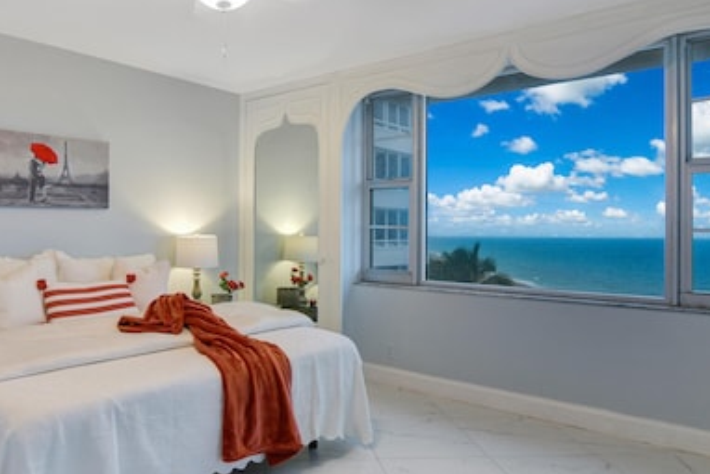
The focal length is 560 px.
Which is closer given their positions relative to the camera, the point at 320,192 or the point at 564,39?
the point at 564,39

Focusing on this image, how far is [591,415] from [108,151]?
3.76 metres

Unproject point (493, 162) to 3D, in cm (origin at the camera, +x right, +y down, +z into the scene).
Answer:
(103, -57, 446)

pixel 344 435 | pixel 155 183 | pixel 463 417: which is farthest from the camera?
pixel 155 183

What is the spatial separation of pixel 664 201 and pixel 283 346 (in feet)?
7.93

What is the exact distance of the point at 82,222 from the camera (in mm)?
3961

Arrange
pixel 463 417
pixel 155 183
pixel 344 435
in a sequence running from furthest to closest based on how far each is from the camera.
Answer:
pixel 155 183, pixel 463 417, pixel 344 435

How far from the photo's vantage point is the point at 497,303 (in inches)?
159

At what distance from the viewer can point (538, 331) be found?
387cm

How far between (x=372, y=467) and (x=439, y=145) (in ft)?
8.41

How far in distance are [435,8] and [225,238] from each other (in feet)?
9.01

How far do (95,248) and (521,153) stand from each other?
326cm

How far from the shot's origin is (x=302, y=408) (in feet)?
9.43

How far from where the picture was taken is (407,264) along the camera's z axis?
4622mm

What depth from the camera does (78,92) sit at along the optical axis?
3929 mm

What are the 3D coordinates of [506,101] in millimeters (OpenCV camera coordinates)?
(1126, -1032, 4439)

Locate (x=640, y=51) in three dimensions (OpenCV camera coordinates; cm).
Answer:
(171, -113, 366)

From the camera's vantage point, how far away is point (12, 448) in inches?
69.4

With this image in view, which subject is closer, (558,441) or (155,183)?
(558,441)

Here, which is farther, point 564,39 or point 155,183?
point 155,183

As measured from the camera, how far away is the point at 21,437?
1784mm

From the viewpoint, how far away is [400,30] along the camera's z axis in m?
3.77

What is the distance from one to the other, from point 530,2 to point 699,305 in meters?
1.98
